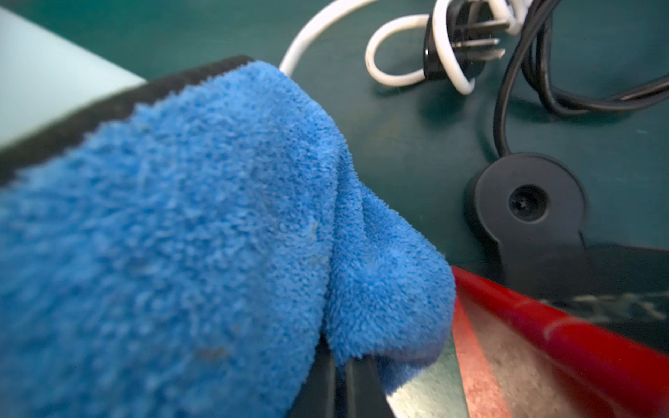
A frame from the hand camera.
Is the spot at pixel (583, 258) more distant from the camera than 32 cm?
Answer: Nope
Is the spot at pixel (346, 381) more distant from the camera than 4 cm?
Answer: Yep
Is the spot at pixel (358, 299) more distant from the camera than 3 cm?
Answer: Yep
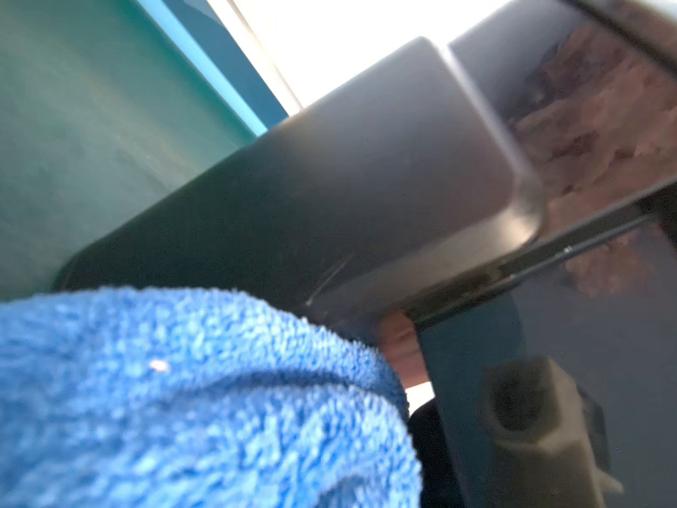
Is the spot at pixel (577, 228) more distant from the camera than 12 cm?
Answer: Nope
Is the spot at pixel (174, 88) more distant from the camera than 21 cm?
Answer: Yep
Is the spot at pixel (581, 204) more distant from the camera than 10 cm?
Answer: Nope
